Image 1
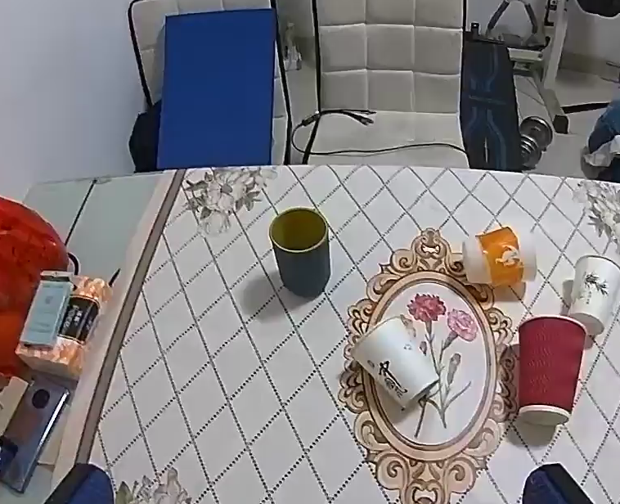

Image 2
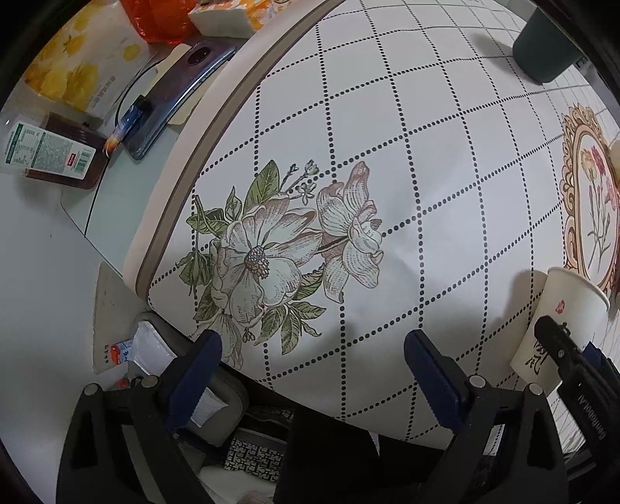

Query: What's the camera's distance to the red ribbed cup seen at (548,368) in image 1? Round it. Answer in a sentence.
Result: The depth of the red ribbed cup seen at (548,368) in image 1 is 0.5 m.
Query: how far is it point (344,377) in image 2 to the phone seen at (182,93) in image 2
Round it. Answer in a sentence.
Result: The 3D distance between point (344,377) in image 2 and the phone seen at (182,93) in image 2 comes to 0.3 m.
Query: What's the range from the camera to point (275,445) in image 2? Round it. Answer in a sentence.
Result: Point (275,445) in image 2 lies at roughly 0.5 m from the camera.
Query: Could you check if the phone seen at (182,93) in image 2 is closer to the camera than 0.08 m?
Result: nope
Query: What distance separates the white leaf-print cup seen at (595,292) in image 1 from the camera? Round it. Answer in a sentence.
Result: The estimated depth of the white leaf-print cup seen at (595,292) in image 1 from the camera is 0.6 m.
